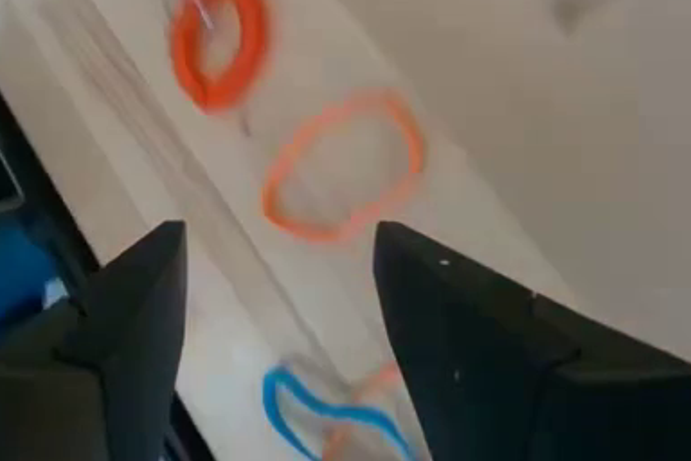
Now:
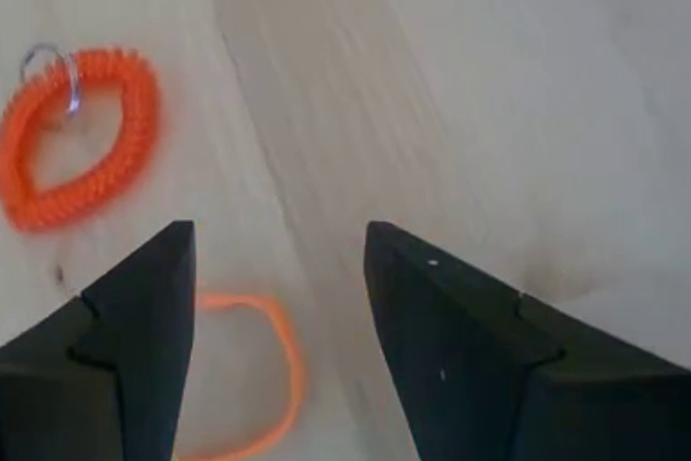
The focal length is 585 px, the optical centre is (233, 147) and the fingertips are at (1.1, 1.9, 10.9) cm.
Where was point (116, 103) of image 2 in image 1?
[232, 7]
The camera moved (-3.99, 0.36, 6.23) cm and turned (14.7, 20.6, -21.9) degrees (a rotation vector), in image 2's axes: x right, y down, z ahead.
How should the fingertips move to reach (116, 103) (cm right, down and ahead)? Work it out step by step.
In image 1: (232, 7)
Lens distortion: small
Corrected for the turn = (232, 7) rotated by (-14.7, -20.6, 21.9) degrees = (46, 123)
Parallax in x = 46 - 116 = -70 px
Pixels from centre = 46 - 233 = -187 px
Depth = (focal length × move right - pixels from centre × move ahead) / parallax = (585 × (-3.99) - (-187) × 6.23) / (-70) = (-2334.15 - (-1165.01)) / (-70) = -1169.14 / (-70) = 16.7 cm
Right of the camera = (x - centre x) × depth / focal length = (116 - 233) × 16.7 / 585 = -3.3 cm
Down from the camera = (y - centre y) × depth / focal length = (103 - 147) × 16.7 / 585 = -1.3 cm
Offset = (right, down, depth) - fingertips = (-3.3, -1.3, 16.7) - (1.1, 1.9, 10.9) = (-4.4, -3.2, 5.8) cm
Between the fingers? no
